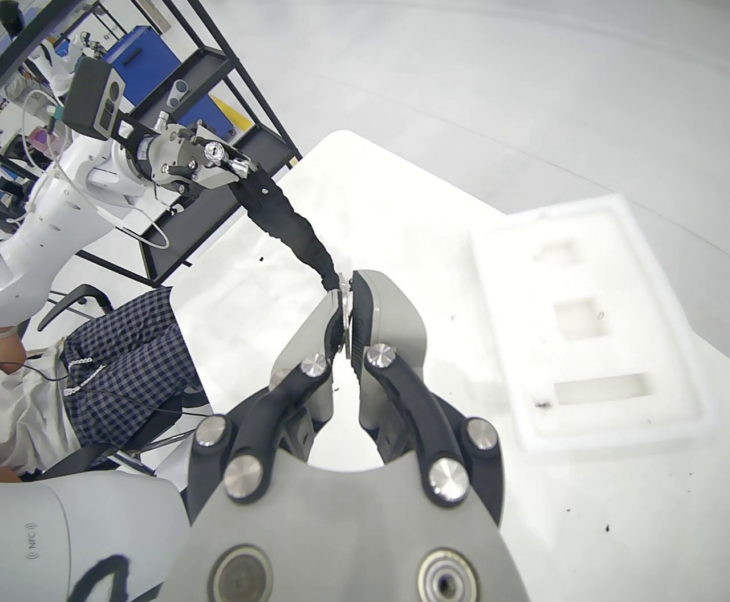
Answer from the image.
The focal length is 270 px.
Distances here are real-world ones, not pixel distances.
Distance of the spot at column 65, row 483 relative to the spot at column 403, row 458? 528 millimetres
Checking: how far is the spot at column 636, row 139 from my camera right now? 984 millimetres
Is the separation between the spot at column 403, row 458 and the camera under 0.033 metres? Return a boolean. false
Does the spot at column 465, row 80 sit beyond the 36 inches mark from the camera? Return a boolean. true
